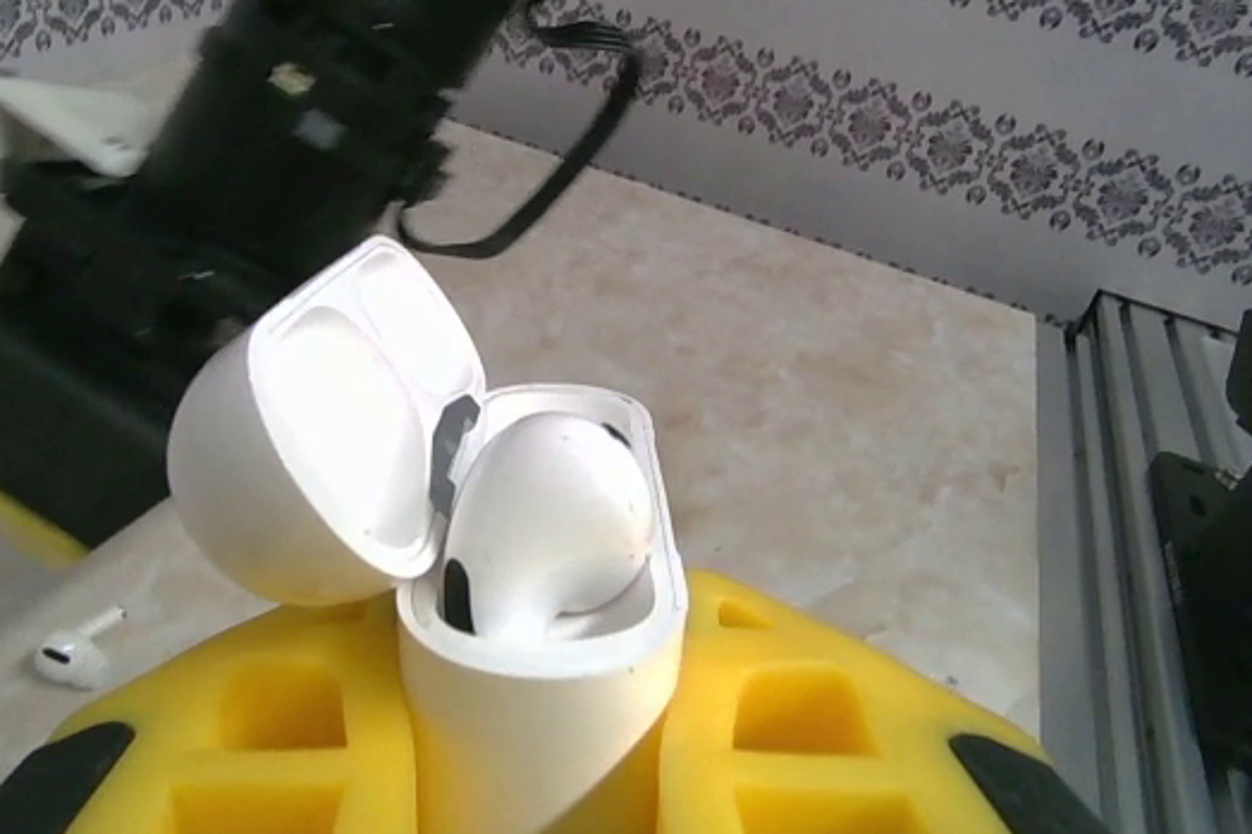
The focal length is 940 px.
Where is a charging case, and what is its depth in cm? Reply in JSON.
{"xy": [333, 431], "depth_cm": 6.8}
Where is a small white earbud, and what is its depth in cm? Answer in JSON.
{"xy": [65, 658], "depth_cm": 29.6}
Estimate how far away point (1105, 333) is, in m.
0.631
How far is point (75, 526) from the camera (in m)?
0.205
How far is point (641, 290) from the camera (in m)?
0.581
